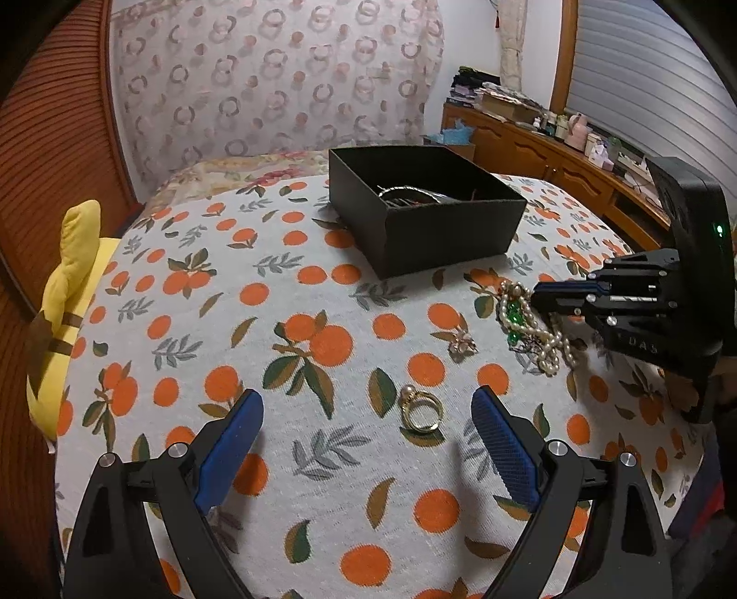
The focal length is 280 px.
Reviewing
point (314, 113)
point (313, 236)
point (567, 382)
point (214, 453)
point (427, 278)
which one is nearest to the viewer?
point (214, 453)

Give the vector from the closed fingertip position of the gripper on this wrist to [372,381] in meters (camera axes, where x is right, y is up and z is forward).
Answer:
(0.002, -0.001, 0.015)

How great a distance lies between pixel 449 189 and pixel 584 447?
0.885ft

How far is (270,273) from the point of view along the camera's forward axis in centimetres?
19.7

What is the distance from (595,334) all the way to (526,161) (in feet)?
5.35

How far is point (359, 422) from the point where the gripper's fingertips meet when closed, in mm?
18

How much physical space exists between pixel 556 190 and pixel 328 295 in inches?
18.50

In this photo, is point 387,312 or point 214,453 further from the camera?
point 387,312

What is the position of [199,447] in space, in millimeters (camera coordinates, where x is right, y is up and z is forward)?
(-53, -42, 70)

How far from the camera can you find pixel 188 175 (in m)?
0.95

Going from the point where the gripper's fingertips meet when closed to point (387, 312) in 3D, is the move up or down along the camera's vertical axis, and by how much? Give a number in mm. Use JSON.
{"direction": "up", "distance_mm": 36}

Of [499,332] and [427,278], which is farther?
[427,278]

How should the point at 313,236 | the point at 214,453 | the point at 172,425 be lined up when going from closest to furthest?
the point at 214,453, the point at 172,425, the point at 313,236

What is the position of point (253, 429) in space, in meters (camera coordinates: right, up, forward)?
(-0.047, -0.047, 0.103)

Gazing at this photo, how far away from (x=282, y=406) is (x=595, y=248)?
387mm

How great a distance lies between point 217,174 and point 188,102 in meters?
1.00

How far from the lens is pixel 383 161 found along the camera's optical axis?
0.25 m

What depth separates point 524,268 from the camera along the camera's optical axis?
0.22 metres

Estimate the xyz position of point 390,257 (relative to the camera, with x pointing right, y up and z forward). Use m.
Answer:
(0.015, 0.036, 0.183)

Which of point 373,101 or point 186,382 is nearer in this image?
point 186,382

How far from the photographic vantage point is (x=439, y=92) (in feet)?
5.57

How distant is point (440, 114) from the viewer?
6.054 ft

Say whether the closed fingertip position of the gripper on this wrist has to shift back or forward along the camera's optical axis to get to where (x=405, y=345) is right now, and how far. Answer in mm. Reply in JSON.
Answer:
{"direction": "forward", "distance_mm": 32}

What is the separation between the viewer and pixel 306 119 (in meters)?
1.63

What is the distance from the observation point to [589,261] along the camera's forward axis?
247 mm

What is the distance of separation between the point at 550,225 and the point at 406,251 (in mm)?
239

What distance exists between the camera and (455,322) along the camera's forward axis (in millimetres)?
176
